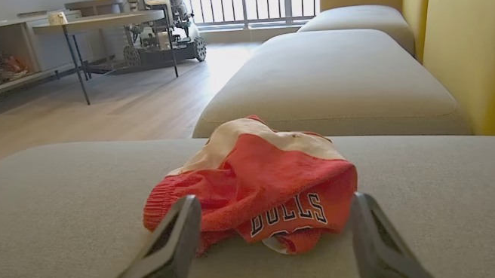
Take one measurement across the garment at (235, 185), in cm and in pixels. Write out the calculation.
Actual size ≈ 16.2 cm
Opposite edges: (158, 185), (356, 185)
Size in pixels = 356 − 158 = 198 px
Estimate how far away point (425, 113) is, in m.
0.726
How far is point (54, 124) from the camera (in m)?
1.996
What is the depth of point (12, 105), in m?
2.449
